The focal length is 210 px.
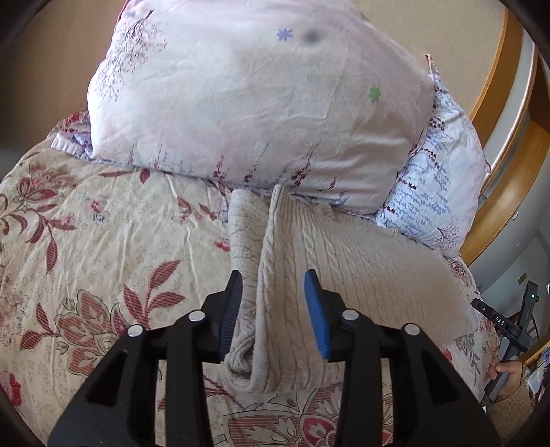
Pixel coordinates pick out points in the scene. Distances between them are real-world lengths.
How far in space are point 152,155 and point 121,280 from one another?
0.501 ft

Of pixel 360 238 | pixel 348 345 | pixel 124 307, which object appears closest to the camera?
pixel 348 345

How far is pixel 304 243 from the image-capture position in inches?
9.20

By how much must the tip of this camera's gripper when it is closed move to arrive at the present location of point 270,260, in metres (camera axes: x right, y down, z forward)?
(-0.003, -0.003, 0.057)

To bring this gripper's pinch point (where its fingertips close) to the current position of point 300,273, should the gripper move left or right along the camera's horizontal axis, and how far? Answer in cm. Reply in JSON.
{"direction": "right", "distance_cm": 2.5}

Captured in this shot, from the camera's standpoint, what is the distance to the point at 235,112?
0.196 m

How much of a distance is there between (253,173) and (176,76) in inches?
5.93

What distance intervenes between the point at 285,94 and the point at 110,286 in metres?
0.247

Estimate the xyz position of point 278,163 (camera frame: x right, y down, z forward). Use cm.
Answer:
(0.6, -7.3, 24.8)

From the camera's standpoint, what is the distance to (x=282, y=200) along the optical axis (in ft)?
0.870

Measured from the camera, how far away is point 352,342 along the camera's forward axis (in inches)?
2.51

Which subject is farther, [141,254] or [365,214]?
[365,214]

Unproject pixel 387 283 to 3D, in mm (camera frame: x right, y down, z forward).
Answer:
(149, 77, 240)

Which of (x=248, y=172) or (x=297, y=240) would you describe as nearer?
(x=297, y=240)

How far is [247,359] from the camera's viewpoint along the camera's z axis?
0.124m

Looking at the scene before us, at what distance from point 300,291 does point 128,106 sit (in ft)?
0.887

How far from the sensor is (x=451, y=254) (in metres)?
0.449

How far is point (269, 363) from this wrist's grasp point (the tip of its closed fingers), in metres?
0.058

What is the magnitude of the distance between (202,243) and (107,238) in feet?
0.321

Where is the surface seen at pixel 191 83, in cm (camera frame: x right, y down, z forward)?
(-8.5, -14.6, 17.1)

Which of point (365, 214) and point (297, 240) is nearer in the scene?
point (297, 240)

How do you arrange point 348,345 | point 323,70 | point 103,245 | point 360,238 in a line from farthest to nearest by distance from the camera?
1. point 360,238
2. point 323,70
3. point 103,245
4. point 348,345

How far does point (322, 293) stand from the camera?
95mm

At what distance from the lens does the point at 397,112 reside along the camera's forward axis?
0.247m

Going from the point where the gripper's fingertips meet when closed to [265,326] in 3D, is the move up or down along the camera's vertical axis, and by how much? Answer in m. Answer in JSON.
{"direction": "down", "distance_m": 0.038}

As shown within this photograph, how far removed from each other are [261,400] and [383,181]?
14.02 inches

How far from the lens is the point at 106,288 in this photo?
12.5 centimetres
